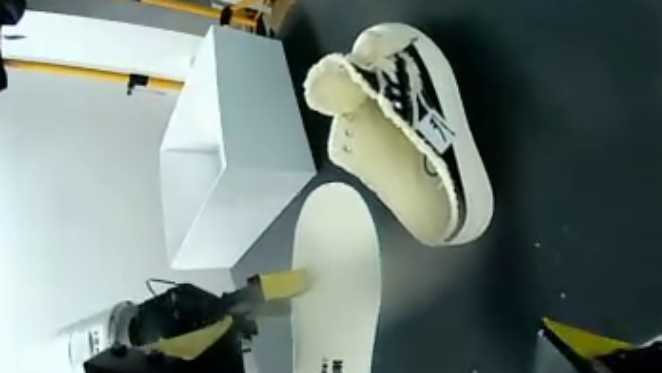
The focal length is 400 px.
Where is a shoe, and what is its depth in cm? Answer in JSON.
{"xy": [390, 96], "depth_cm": 33.4}
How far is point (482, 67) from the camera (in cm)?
37.8
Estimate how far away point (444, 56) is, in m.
0.412
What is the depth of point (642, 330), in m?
0.254
